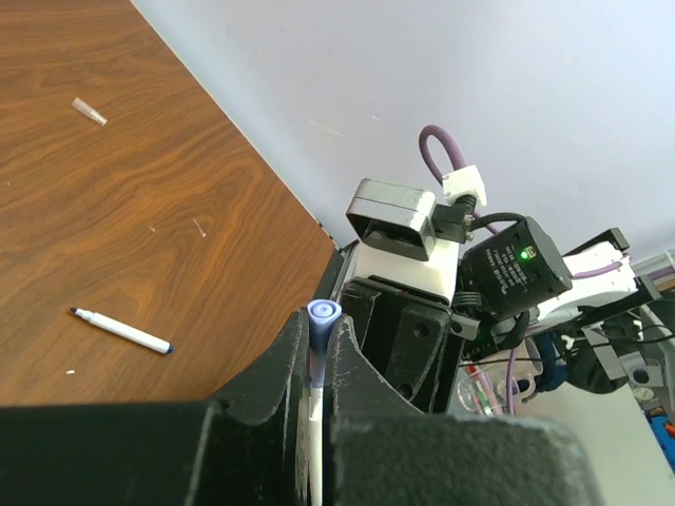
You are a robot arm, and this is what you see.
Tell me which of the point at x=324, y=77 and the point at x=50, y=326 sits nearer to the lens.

The point at x=50, y=326

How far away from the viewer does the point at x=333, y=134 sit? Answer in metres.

0.673 m

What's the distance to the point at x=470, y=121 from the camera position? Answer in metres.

0.611 m

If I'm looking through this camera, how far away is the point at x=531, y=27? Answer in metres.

0.530 m

